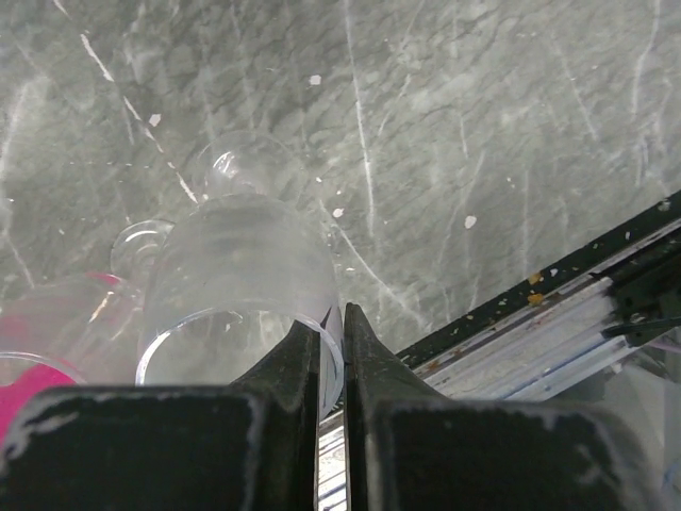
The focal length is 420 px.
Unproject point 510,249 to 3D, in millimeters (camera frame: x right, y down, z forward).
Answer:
(142, -7, 345)

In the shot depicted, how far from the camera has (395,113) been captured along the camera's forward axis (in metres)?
0.30

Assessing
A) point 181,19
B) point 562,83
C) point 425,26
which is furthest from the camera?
point 562,83

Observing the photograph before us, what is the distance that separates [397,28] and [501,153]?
4.74 inches

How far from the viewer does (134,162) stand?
286 millimetres

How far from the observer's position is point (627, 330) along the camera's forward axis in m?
0.37

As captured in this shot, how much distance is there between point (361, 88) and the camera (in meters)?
0.29

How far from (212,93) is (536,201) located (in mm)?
260

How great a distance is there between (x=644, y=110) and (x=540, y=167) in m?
0.09

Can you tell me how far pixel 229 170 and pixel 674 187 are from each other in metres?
0.36

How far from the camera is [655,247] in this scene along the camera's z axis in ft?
1.19

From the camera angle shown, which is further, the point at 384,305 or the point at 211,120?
the point at 384,305

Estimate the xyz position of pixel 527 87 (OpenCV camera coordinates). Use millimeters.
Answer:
(139, -126, 306)

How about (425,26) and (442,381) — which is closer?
(425,26)

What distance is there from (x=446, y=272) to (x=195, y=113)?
0.23 metres

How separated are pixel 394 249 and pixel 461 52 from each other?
0.15 meters

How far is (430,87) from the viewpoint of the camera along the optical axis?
11.70 inches

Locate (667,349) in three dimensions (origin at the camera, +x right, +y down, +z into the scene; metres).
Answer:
(0.334, 0.093, 0.420)

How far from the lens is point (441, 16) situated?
0.28m

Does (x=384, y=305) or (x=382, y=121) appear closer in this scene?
(x=382, y=121)

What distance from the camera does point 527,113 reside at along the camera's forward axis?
12.29 inches

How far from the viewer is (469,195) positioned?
1.068 ft

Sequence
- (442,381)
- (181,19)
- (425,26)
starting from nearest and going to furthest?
(181,19), (425,26), (442,381)
